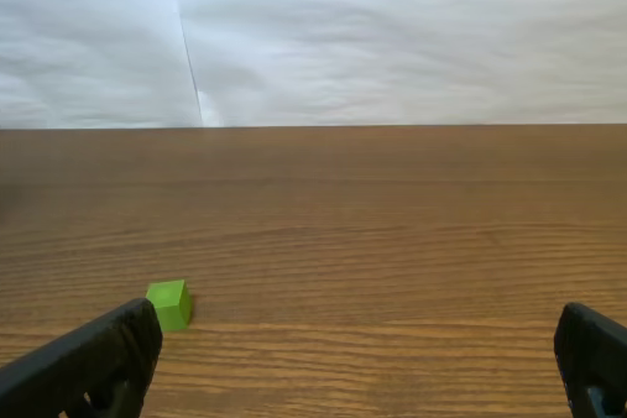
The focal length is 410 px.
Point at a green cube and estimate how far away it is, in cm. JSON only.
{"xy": [170, 306], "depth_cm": 29.2}
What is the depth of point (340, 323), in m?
0.31
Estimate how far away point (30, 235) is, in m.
0.40
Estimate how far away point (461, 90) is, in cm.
59.9
